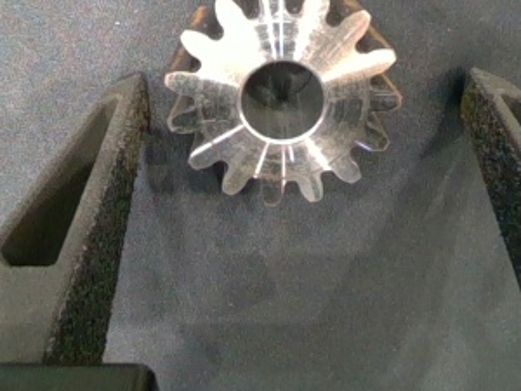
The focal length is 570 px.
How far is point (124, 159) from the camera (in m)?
0.100
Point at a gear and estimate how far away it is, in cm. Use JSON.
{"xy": [256, 119], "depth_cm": 11.1}
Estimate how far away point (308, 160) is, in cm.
11.2
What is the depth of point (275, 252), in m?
0.137
